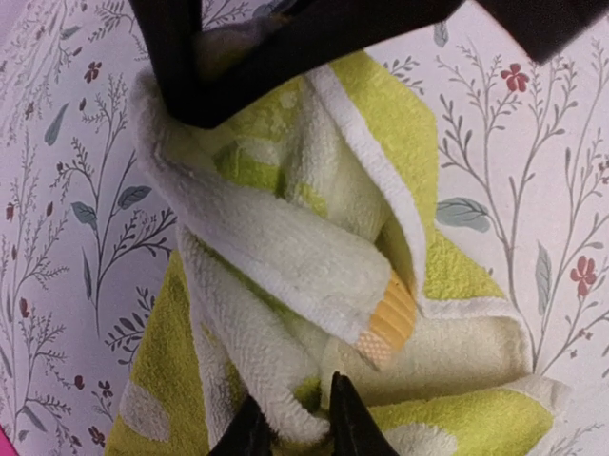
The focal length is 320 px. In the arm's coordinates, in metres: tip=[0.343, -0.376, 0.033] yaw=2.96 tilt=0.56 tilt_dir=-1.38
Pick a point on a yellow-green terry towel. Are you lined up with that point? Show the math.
Yellow-green terry towel: pixel (303, 199)
Spot straight below the gripper: (303, 387)
Offset right in the picture: about 0.002 m
Offset up in the picture: about 0.058 m
Picture right, in the arm's axes = (cos(yaw), sin(yaw)) = (cos(2.96), sin(2.96)) = (-0.984, 0.181)
Picture up, in the arm's axes = (-sin(yaw), cos(yaw)) = (-0.181, -0.984)
Move = offset right * picture right + offset up * picture up = 0.002 * (-0.984, 0.181) + 0.058 * (-0.181, -0.984) = (-0.012, -0.057) m
Target = tip + move = (0.343, -0.376) + (-0.012, -0.057) = (0.331, -0.433) m
Distance to move = sqrt((-0.012)^2 + (-0.057)^2) = 0.058 m
Lined up (within 0.02 m)? 0.058 >= 0.02, so no
